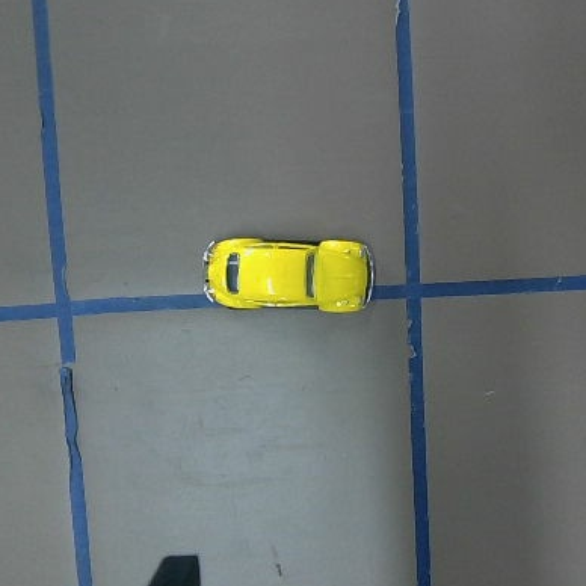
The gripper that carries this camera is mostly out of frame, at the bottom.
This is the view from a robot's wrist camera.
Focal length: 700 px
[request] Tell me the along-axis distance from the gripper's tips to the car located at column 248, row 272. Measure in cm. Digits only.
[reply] 29.5
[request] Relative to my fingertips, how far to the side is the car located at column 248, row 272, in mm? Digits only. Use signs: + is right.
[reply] -82
